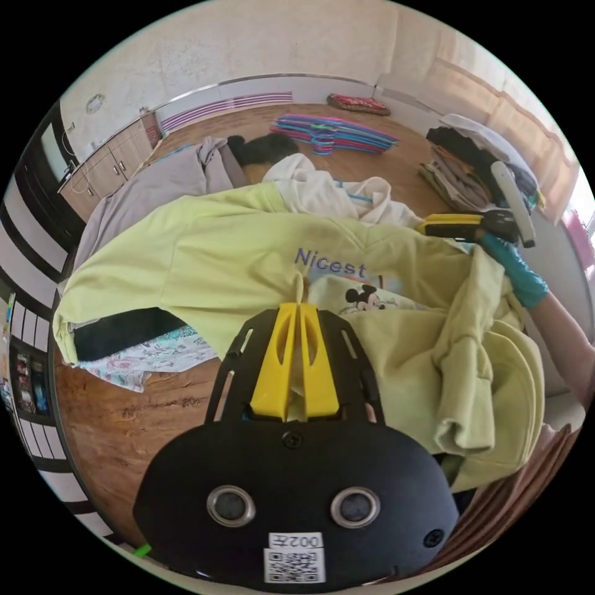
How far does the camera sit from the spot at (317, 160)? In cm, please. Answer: ~40.8 centimetres
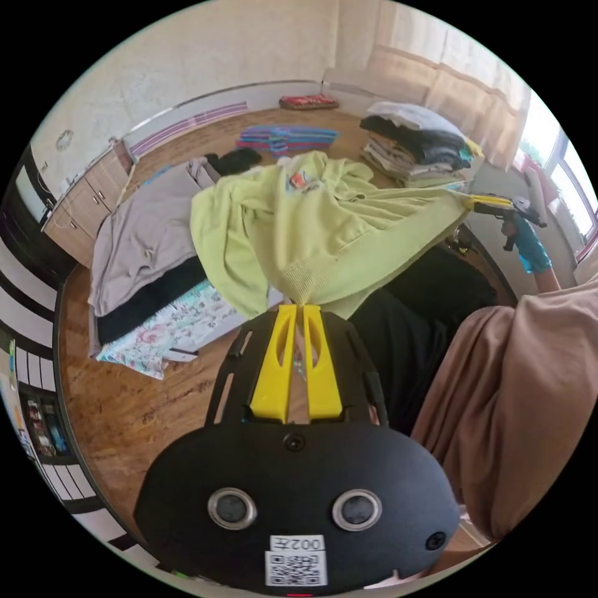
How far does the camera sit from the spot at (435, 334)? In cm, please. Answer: ~22.3 centimetres
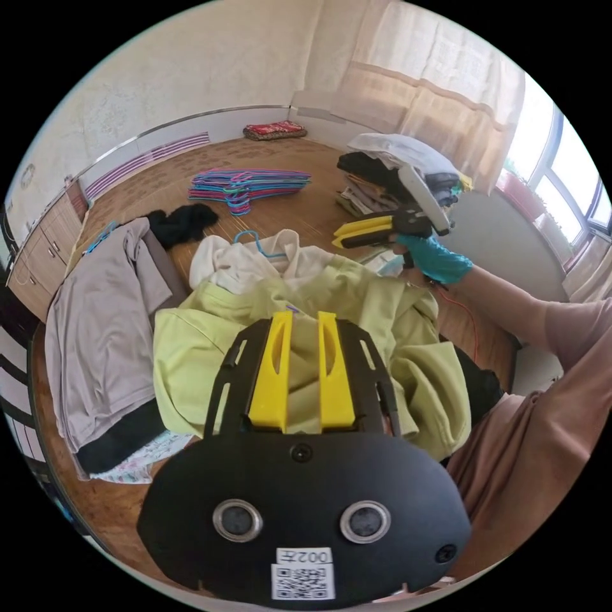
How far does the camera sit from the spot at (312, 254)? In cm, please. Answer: ~38.4 centimetres
